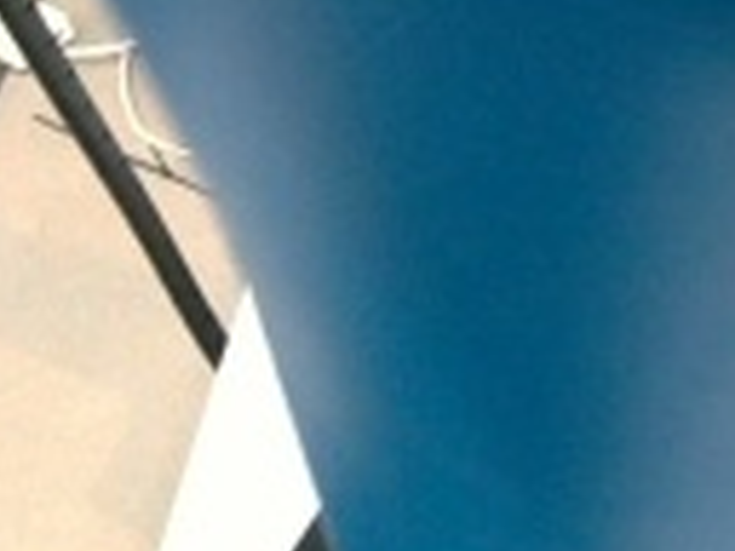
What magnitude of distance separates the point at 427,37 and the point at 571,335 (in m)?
0.01

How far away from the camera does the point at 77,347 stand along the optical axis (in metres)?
1.39

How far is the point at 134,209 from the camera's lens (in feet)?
2.21

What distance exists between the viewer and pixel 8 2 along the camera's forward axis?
60.3 centimetres

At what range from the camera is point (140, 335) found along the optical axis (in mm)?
1390

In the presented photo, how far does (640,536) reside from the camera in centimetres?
4.9

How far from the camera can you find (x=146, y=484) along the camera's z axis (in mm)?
1250

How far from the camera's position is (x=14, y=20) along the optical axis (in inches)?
23.96

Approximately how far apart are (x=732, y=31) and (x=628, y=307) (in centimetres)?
1.0

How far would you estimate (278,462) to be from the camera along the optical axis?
1.173 feet

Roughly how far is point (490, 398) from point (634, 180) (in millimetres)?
12

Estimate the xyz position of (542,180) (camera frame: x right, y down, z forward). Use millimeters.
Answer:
(6, -3, 42)

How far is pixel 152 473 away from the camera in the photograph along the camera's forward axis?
125.6 cm

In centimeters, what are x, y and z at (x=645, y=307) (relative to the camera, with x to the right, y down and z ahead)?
(1.0, 0.1, 4.3)

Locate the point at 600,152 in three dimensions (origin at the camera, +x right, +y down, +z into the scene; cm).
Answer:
(0.8, -0.4, 4.1)
